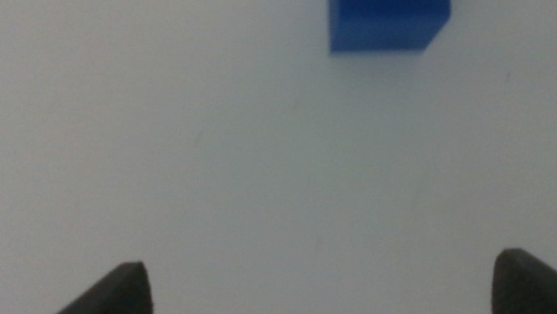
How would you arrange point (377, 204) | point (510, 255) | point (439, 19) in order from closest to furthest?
point (510, 255) < point (439, 19) < point (377, 204)

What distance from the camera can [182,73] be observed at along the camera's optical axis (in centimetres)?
29.4

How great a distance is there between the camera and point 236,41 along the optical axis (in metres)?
0.295

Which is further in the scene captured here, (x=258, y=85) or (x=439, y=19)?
(x=258, y=85)

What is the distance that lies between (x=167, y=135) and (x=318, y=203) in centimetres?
8.4

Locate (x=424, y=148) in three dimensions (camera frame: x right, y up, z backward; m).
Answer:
(0.075, 0.004, -0.284)

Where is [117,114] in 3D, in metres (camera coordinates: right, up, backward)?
(-0.082, 0.022, -0.292)

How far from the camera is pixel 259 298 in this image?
0.917 feet

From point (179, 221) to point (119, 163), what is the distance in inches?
1.68

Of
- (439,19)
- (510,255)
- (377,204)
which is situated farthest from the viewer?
(377,204)

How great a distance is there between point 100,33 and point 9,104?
0.058m

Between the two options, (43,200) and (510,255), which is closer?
(510,255)

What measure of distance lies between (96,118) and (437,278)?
0.191m

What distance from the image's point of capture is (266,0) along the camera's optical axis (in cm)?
29.7

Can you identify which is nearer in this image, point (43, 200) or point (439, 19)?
point (439, 19)

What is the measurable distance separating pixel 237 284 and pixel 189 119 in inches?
3.45

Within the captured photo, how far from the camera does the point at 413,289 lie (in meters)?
0.277

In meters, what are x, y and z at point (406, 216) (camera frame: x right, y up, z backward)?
(0.065, -0.031, -0.281)

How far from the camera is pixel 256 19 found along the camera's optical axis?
11.65 inches

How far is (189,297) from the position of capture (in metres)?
0.281

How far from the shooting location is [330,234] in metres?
0.282

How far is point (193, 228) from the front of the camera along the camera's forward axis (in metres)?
0.284

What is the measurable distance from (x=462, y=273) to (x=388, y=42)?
0.399 ft
